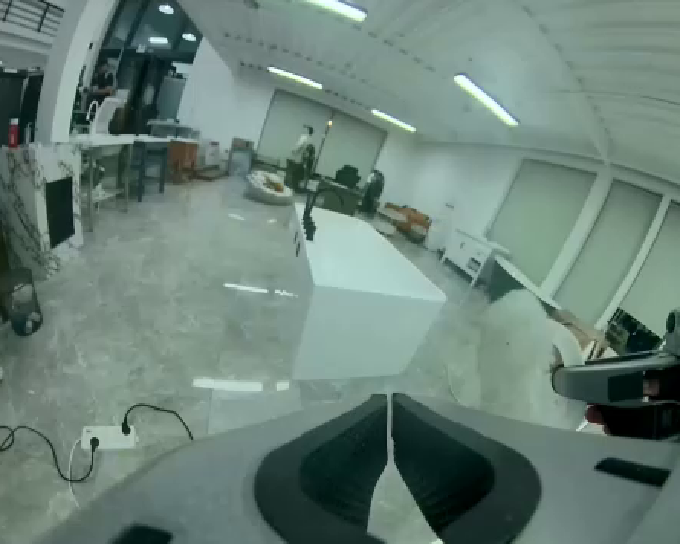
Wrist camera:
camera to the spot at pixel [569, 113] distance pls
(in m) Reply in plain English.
I'd estimate 1.71 m.

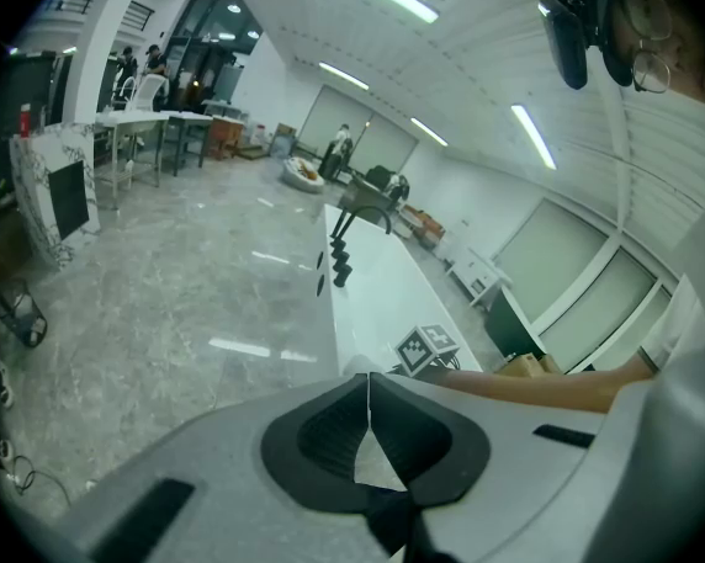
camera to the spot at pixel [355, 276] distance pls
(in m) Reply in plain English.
I'd estimate 1.64 m.

